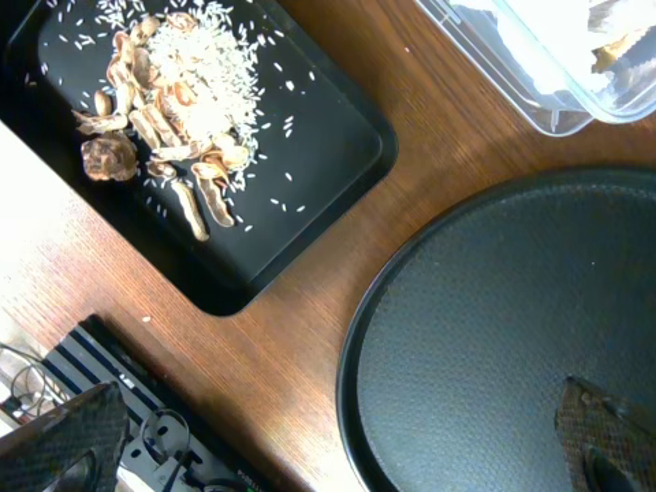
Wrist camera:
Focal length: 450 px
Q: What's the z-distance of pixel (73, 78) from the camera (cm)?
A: Somewhere near 33.3 cm.
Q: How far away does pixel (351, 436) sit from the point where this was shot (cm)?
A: Pixel (351, 436) sits about 37.2 cm away.
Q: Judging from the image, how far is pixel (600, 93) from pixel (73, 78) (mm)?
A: They're about 359 mm apart.
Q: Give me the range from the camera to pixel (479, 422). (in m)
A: 0.362 m or so.
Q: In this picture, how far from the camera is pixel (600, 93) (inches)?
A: Somewhere near 10.0 in.
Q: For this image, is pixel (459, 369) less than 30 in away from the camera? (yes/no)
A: Yes.
